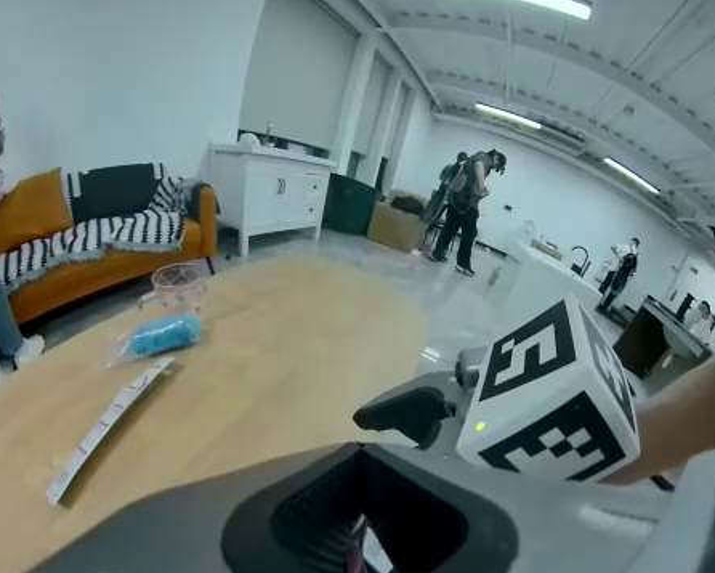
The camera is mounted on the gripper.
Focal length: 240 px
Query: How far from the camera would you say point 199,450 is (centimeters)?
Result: around 20.1 cm
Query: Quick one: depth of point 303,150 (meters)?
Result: around 2.663 m
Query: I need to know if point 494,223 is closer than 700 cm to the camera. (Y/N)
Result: Y
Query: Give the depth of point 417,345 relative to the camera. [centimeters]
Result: around 47.8 cm
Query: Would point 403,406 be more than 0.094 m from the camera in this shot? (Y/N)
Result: Y
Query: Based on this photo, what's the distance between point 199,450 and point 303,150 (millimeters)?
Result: around 3054 mm
